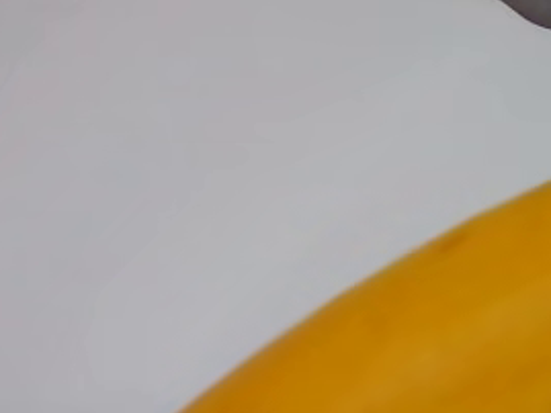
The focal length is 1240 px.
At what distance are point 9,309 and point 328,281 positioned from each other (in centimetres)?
12.4

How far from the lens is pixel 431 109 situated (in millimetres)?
530

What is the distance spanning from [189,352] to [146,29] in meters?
0.253

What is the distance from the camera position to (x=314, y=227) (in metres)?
0.484

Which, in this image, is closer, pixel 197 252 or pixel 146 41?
pixel 197 252

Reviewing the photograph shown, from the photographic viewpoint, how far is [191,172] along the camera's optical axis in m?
0.536

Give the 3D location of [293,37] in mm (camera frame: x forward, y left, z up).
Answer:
(609, -9, 81)

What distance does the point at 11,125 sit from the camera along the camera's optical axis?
0.601 metres

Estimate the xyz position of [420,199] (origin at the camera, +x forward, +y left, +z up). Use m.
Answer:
(0.481, -0.056, 0.003)

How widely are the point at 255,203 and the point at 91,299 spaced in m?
0.075

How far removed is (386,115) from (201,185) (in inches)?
3.30

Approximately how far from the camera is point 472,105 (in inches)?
20.66

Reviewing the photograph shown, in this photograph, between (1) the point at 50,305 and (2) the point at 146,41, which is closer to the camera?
(1) the point at 50,305

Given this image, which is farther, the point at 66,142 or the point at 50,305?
the point at 66,142

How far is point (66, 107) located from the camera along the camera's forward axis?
60.4cm

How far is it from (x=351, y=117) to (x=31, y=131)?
0.501 feet

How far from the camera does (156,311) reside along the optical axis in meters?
0.466

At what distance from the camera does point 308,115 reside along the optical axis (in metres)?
0.550

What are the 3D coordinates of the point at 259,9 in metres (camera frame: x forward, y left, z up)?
(0.641, 0.008, 0.099)

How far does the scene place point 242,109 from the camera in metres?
0.567

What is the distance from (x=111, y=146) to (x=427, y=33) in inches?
6.02
